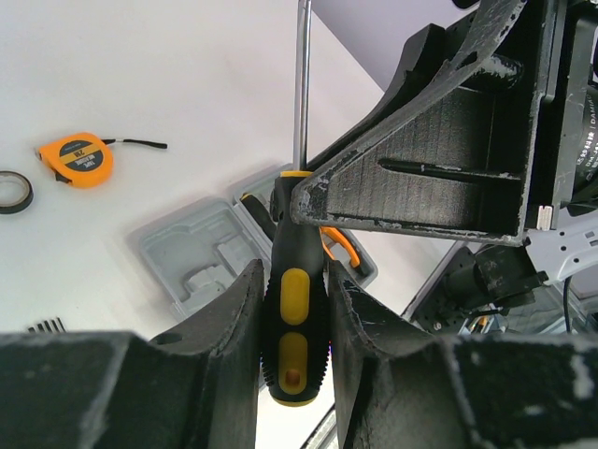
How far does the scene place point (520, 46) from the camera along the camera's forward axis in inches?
5.09

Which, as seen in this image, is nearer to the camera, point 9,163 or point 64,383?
point 64,383

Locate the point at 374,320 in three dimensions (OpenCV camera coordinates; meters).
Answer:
(0.017, 0.022, 0.086)

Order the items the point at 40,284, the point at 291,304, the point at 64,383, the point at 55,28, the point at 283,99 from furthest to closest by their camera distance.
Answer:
the point at 283,99 > the point at 55,28 > the point at 40,284 > the point at 291,304 > the point at 64,383

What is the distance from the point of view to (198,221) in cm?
42.0

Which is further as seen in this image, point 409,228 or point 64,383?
point 409,228

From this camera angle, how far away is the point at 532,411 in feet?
0.099

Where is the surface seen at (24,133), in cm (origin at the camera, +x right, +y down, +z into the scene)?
(-30.0, -9.9, 38.9)

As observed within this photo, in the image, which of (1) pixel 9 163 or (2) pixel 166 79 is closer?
(1) pixel 9 163

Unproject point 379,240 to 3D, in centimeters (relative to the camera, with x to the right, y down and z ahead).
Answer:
(12.0, 2.4, 56.3)

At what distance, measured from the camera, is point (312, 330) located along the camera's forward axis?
120 mm

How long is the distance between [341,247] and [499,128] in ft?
1.222

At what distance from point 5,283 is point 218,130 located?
305mm

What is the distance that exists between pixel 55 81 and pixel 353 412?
0.519 m

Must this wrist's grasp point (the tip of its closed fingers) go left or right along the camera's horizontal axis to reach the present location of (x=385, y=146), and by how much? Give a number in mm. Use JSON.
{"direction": "right", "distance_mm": 31}

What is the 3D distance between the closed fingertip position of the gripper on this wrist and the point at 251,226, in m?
0.300

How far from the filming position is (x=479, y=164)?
0.439ft

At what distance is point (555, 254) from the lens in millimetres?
433

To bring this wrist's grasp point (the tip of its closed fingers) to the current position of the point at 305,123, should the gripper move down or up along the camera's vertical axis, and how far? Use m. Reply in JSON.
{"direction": "up", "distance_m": 0.055}

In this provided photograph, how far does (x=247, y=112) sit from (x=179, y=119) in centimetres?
10.7

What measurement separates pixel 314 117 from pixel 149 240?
35.8cm

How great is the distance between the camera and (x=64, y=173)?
0.371 metres

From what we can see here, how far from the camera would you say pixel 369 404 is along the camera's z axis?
0.194 feet

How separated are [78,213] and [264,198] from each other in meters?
0.216

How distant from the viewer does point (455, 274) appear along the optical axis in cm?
55.2

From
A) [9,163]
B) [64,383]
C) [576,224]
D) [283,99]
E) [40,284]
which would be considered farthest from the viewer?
[283,99]

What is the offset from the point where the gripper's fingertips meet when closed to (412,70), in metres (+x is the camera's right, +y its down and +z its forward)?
(0.053, -0.089, 0.015)
